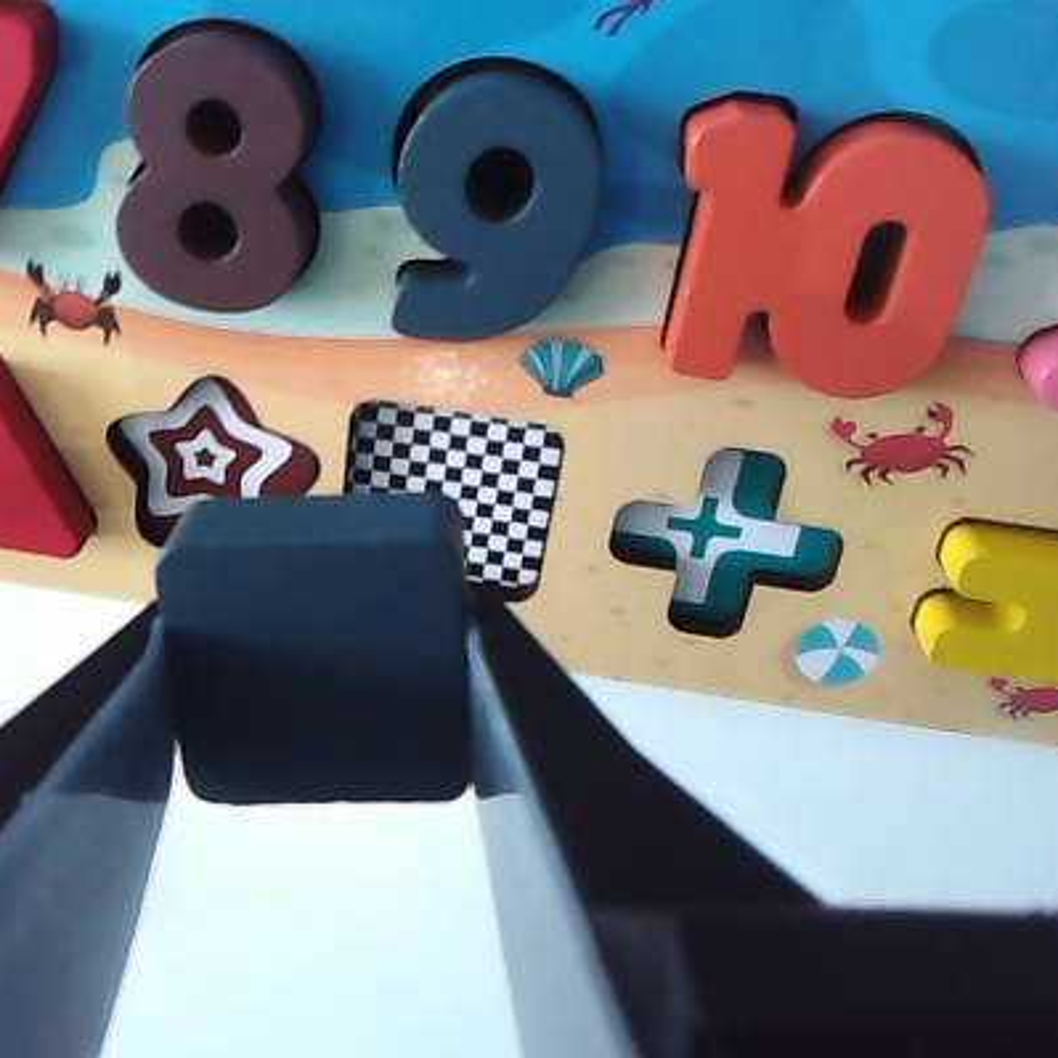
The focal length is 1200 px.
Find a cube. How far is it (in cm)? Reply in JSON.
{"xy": [316, 611], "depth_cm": 11.0}
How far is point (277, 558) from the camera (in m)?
0.108
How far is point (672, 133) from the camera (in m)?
0.164
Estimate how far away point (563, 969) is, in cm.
6.8
